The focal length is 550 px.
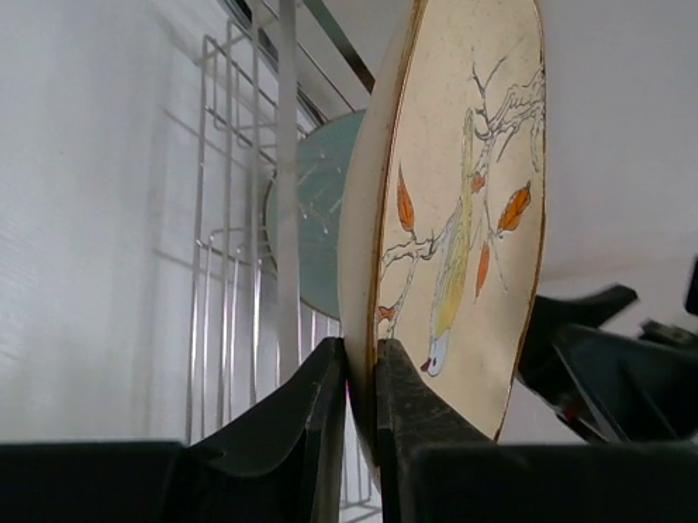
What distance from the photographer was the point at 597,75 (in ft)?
2.057

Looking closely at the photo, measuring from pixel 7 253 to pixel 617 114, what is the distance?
0.671 meters

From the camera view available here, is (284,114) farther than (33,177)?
Yes

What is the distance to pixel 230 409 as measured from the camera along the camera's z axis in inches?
16.17

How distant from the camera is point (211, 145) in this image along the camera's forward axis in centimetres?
46.0

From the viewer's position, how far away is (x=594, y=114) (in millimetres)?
681

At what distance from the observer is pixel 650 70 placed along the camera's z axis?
62.0 cm

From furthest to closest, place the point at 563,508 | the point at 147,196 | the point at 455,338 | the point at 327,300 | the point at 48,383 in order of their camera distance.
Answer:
the point at 327,300 > the point at 147,196 > the point at 48,383 > the point at 455,338 > the point at 563,508

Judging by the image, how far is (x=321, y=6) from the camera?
427mm

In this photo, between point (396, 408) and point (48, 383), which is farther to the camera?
point (48, 383)

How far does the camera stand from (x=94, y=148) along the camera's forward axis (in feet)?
1.138

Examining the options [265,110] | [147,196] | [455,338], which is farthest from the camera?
[265,110]

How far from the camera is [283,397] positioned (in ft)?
0.324

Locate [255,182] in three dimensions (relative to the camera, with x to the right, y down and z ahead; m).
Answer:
(-0.080, -0.068, 0.483)

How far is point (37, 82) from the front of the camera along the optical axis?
0.317 metres

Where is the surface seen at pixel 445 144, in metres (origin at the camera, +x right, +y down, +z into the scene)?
(0.032, -0.038, 0.180)

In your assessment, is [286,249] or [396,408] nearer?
[396,408]

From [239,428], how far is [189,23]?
453 millimetres

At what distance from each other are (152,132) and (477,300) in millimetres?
277

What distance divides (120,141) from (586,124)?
56.8cm

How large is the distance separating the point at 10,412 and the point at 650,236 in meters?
0.969

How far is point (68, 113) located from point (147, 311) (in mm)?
126

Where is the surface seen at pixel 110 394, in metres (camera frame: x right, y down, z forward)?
(-0.136, 0.077, 0.320)
